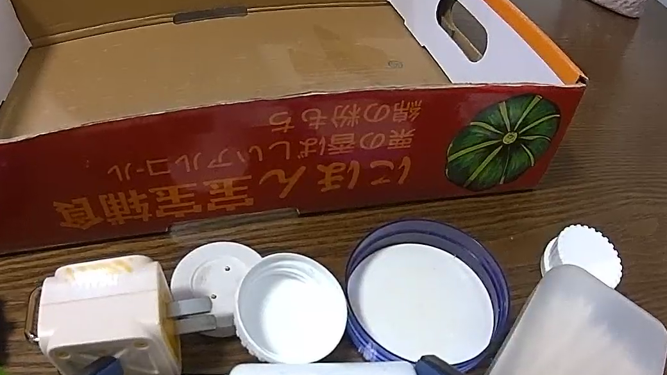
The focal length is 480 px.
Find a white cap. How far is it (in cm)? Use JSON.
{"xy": [291, 306], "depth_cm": 17.6}
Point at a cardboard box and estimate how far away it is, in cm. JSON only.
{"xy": [152, 89], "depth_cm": 29.0}
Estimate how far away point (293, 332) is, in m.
0.17
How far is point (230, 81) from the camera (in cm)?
29.0
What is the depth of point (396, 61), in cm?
30.2
